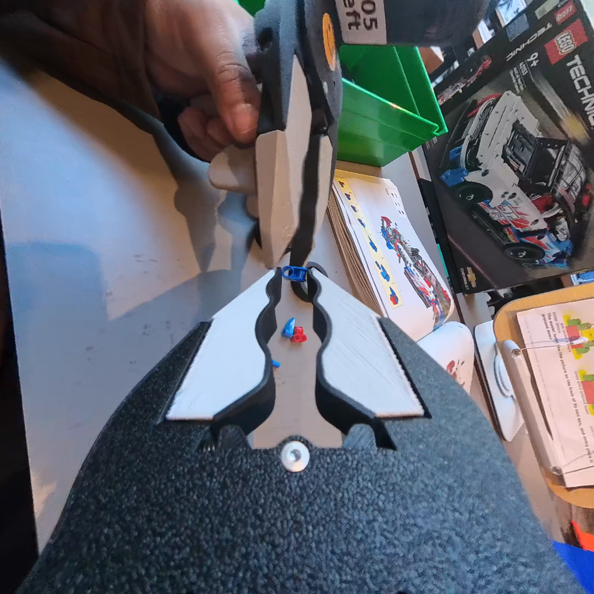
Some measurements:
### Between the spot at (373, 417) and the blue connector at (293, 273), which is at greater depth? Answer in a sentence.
Given the spot at (373, 417) and the blue connector at (293, 273), the farther one from the lens is the blue connector at (293, 273).

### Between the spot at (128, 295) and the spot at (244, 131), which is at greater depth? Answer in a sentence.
Given the spot at (128, 295) and the spot at (244, 131), the farther one from the lens is the spot at (128, 295).

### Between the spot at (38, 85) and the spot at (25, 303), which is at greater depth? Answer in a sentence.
Given the spot at (38, 85) and the spot at (25, 303), the farther one from the lens is the spot at (38, 85).

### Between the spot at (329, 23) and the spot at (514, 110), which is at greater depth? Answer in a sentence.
Given the spot at (329, 23) and the spot at (514, 110), the farther one from the lens is the spot at (514, 110).

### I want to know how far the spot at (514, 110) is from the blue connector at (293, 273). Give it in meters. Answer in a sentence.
As the crow flies, the spot at (514, 110) to the blue connector at (293, 273) is 0.588 m.

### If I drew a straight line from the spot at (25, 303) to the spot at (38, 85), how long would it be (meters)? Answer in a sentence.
A string stretched from the spot at (25, 303) to the spot at (38, 85) would measure 0.153 m.

